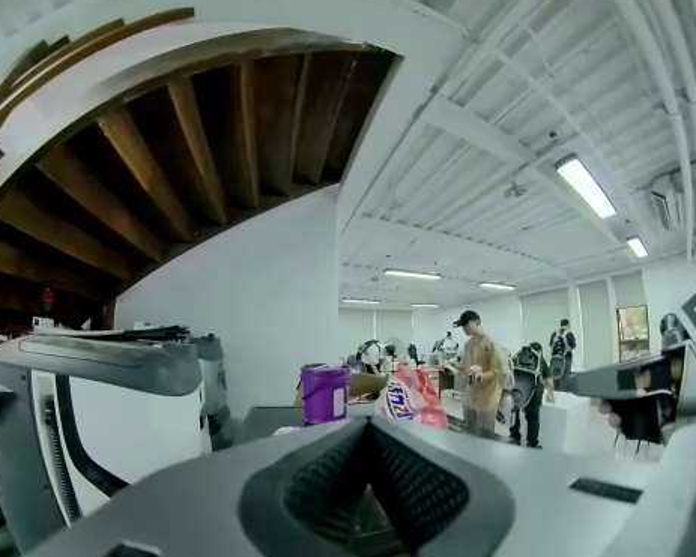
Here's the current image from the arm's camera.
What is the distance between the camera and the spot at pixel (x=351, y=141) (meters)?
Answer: 1.60m
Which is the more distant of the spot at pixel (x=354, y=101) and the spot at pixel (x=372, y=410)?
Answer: the spot at pixel (x=354, y=101)
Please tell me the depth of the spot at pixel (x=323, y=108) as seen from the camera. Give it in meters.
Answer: 1.17m
